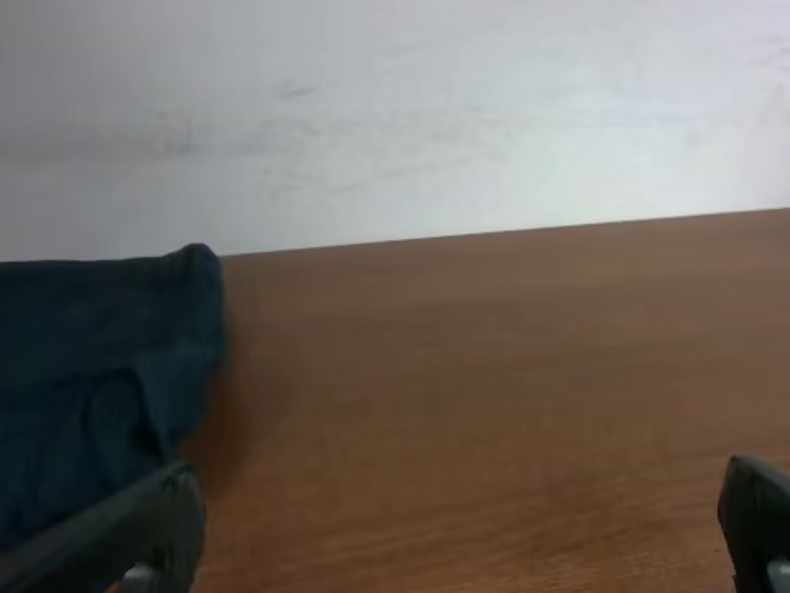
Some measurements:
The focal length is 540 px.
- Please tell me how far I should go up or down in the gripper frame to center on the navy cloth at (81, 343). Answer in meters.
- It's 0.117 meters down in the gripper's frame.
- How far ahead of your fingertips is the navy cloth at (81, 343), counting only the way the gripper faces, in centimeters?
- Approximately 24.3 centimeters.
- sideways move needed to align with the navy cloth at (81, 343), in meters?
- Estimate: 0.266 meters to the left.
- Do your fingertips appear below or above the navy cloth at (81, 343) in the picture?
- The fingertips appear below the navy cloth at (81, 343) in the picture.
